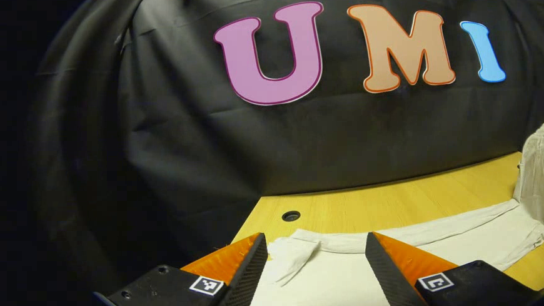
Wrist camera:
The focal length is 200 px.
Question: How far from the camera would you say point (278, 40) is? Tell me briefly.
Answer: The distance between the lens and point (278, 40) is 17.8 inches.

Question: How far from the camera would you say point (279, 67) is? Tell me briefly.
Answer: The distance between the lens and point (279, 67) is 18.8 inches.

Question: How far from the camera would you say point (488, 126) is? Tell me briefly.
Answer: The distance between the lens and point (488, 126) is 14.4 inches.

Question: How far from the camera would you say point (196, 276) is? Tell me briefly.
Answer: The distance between the lens and point (196, 276) is 3.0 inches.

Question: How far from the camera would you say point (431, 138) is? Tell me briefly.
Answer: The distance between the lens and point (431, 138) is 17.8 inches.

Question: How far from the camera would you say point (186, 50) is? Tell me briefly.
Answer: The distance between the lens and point (186, 50) is 19.1 inches.

